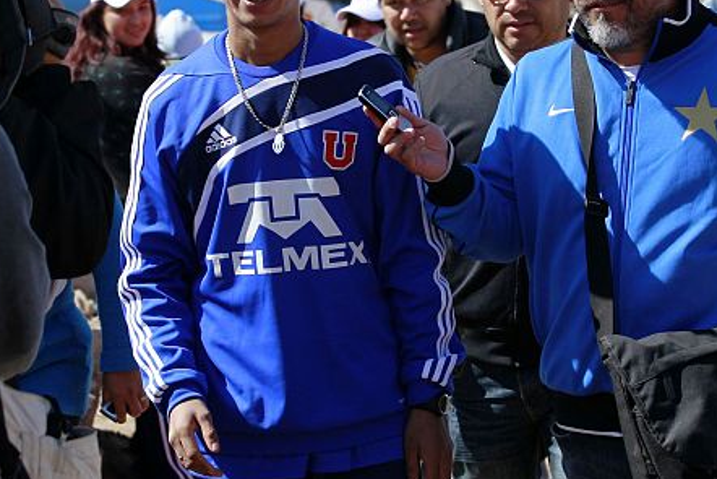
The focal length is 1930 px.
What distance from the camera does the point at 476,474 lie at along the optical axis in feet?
17.2

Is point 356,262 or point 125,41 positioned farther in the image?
point 125,41

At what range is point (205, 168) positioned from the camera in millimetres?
4076

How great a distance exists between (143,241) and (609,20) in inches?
44.0

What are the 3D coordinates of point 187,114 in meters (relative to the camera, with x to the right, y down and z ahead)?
(-0.36, -0.27, 4.11)

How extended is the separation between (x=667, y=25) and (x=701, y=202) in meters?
0.40

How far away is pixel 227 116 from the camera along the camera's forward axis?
408 cm

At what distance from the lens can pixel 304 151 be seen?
13.3 ft

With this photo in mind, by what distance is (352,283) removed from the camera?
4.05 meters

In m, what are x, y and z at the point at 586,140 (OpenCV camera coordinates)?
(0.49, -0.22, 4.23)

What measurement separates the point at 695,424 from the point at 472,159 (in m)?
1.41

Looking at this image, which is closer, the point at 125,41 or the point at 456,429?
the point at 456,429

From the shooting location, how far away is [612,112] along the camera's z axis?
13.9 feet

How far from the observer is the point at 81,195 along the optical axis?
3987 mm

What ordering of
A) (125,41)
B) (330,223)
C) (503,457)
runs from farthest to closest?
(125,41)
(503,457)
(330,223)

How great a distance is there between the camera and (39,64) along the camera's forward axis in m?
4.25

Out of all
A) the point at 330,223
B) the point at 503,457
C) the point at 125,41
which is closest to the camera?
the point at 330,223

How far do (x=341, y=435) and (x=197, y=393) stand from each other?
0.31 meters

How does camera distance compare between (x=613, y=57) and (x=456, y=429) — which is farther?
(x=456, y=429)

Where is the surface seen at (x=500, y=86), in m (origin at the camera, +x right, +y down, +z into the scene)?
(0.39, -0.42, 5.29)

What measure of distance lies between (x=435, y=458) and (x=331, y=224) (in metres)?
0.53

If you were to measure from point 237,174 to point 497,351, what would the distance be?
1.32 metres

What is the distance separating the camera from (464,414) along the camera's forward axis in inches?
207
